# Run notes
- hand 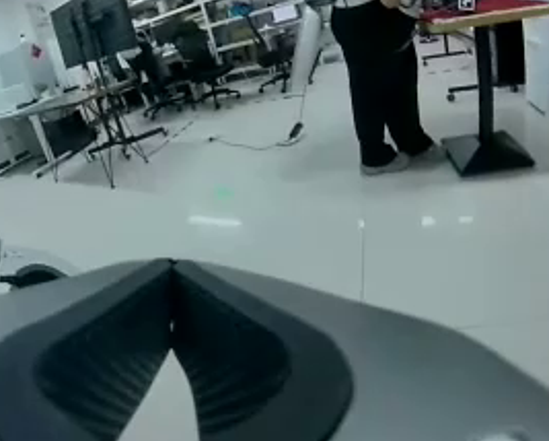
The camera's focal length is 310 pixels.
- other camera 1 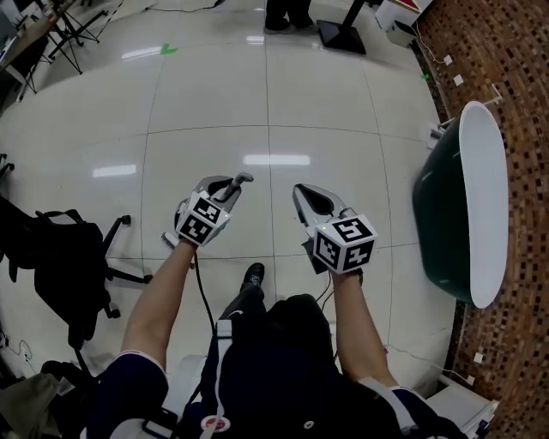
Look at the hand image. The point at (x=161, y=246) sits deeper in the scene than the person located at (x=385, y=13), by 0.37 meters.
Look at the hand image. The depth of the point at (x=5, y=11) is 2.37 meters.
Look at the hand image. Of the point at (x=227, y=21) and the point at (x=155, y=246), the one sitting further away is the point at (x=227, y=21).
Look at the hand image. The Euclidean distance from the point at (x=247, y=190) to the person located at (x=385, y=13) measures 1.15 meters.
